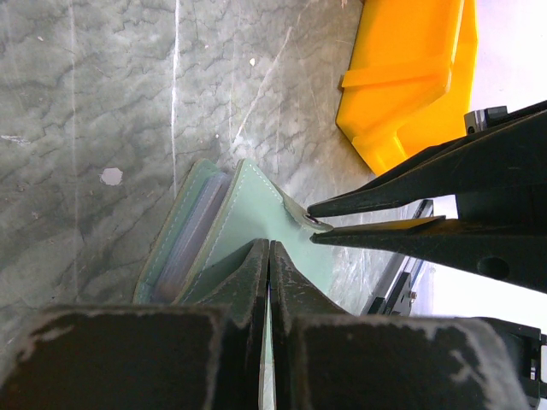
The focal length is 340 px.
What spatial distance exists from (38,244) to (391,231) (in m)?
0.131

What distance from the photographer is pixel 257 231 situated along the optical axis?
0.149 metres

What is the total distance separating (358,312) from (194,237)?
0.804 ft

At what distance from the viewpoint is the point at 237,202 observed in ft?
0.446

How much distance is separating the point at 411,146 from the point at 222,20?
0.231m

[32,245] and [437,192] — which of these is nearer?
[32,245]

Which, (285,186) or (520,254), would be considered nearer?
(520,254)

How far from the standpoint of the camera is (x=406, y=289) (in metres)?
0.450

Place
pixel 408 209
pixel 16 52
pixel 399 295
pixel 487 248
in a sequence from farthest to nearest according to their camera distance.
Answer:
pixel 408 209 > pixel 399 295 > pixel 487 248 > pixel 16 52

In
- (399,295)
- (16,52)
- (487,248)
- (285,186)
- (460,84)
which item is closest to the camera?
(16,52)

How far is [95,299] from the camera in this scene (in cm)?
11.7

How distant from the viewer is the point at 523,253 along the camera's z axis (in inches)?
4.27

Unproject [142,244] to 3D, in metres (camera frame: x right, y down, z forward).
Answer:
(-0.051, 0.015, 0.131)

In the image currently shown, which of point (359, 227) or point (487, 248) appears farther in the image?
point (359, 227)

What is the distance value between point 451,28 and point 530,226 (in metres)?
0.167

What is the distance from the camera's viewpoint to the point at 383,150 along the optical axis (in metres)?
0.241

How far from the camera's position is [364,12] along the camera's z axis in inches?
11.03

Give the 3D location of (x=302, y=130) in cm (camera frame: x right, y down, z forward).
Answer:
(2.0, -5.1, 22.1)

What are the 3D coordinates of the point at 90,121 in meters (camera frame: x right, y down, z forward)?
(-0.061, -0.029, 0.111)

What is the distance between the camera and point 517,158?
0.105 metres

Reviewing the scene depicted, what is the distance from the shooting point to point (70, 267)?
11.0 cm

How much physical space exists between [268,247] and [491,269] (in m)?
0.084

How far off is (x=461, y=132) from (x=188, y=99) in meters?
0.262
